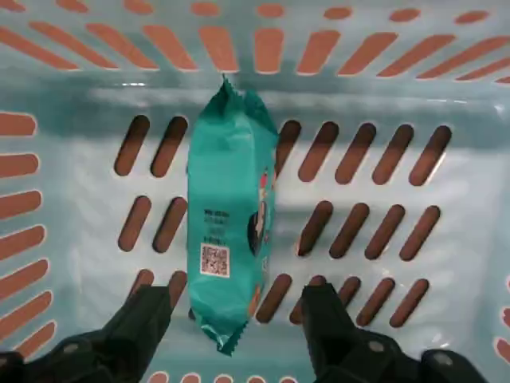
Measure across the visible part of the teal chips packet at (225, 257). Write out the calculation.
Actual span ~ 12.2 cm
Endpoints: (220, 352), (236, 89)
Span in pixels = sqrt((236 - 220)**2 + (352 - 89)**2) = 263 px
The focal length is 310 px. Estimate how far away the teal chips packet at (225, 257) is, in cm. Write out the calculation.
Depth = focal length * actual span / span in pixels = 310 * 12.2 / 263 = 14.4 cm
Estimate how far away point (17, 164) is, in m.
0.15
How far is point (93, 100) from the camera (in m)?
0.17
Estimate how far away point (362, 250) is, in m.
0.19
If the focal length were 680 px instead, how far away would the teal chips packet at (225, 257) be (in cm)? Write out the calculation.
Depth = focal length * actual span / span in pixels = 680 * 12.2 / 263 = 31.5 cm
